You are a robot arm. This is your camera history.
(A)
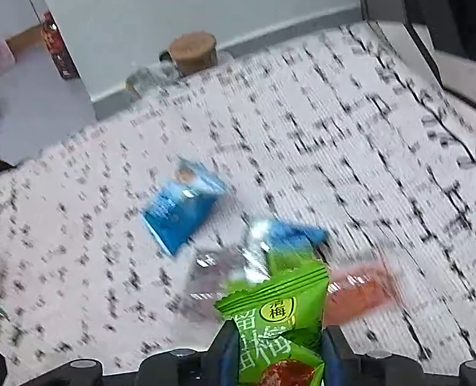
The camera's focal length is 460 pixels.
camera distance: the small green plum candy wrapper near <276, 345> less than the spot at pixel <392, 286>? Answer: Yes
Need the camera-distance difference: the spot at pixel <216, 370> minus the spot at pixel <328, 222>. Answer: About -166 millimeters
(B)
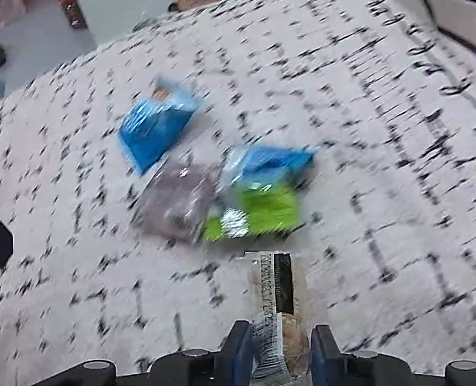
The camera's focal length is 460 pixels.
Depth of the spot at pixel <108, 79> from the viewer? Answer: About 385 millimeters
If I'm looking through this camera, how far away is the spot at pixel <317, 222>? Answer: About 220 millimeters
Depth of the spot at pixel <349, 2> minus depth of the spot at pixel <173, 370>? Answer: About 260 millimeters
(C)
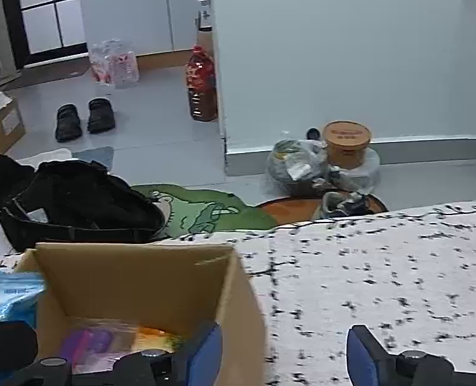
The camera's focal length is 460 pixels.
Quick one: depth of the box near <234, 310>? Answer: About 246 millimeters
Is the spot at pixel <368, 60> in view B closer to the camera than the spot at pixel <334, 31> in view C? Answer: Yes
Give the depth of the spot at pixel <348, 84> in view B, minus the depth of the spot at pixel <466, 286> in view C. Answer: -44 millimeters
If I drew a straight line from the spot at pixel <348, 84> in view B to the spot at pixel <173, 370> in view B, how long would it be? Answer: About 248 millimeters
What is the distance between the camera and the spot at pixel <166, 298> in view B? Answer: About 228 millimeters
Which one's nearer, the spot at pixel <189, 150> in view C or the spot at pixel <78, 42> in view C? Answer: The spot at pixel <189, 150> in view C
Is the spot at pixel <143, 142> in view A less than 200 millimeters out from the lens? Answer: No
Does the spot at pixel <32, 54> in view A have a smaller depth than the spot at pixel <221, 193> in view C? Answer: No
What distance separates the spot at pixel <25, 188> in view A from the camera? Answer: About 404 millimeters
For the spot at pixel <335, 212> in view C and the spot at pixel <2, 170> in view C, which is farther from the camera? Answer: The spot at pixel <2, 170> in view C
